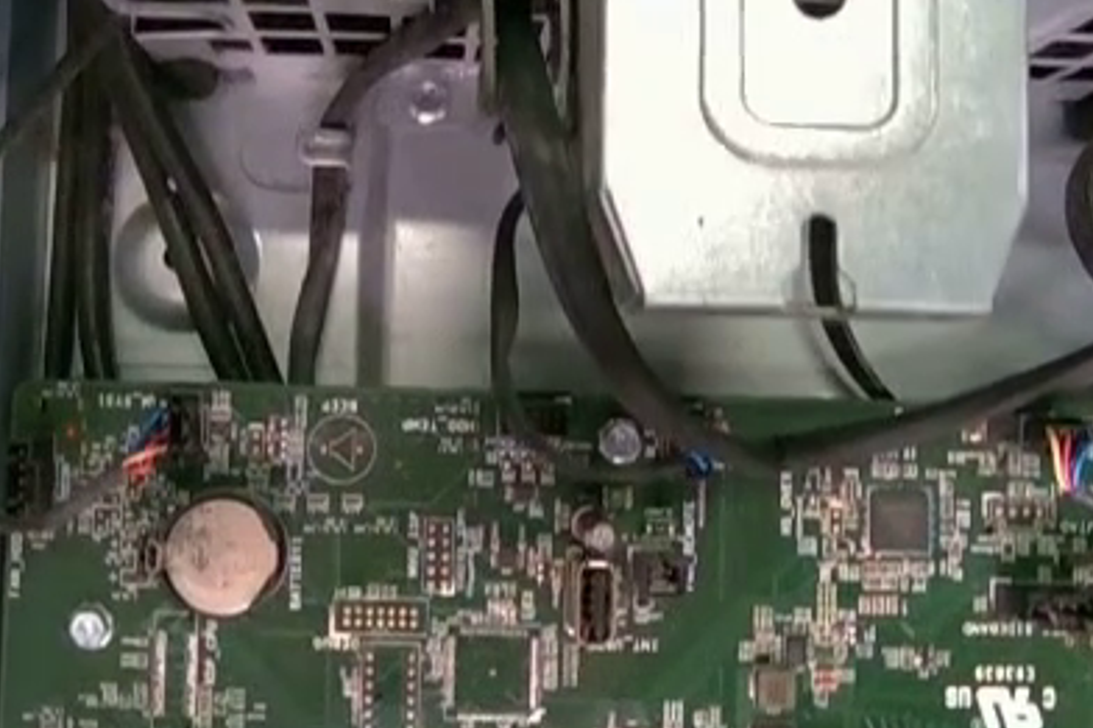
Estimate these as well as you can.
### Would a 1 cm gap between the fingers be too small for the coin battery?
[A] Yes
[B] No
A

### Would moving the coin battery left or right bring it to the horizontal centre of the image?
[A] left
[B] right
B

